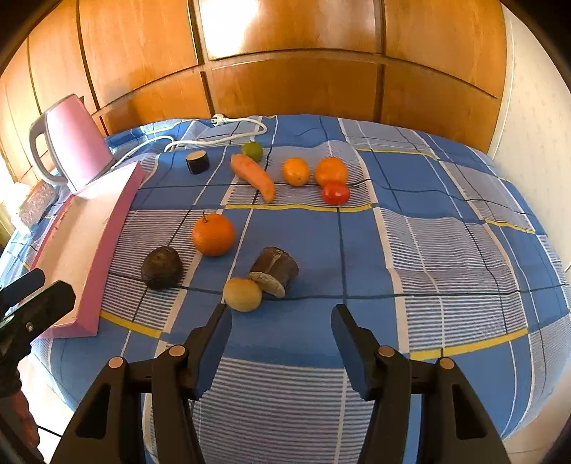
In a left-right flipped copy of this picture, which side would the tomato at pixel 335,192 be on relative to the small yellow fruit at pixel 242,294, right or left?
Left.
Does the dark cylinder at pixel 197,162 lie within pixel columns width / 2 to width?
No.
With x set to the carrot's center column, would img[:, x:] contain the dark round fruit at pixel 161,267's center?
No.
With +z pointing forward from the camera, does the carrot have the greater z coordinate compared with the small yellow fruit at pixel 242,294?
Yes.
The dark round fruit at pixel 161,267 would linger in the frame longest under a pan in which direction, left or right?
Left.
Which fits the blank to make this true, closer to or farther from: 'the dark cylinder at pixel 197,162 is ___ the camera than the dark round fruit at pixel 161,267'?
Farther from.
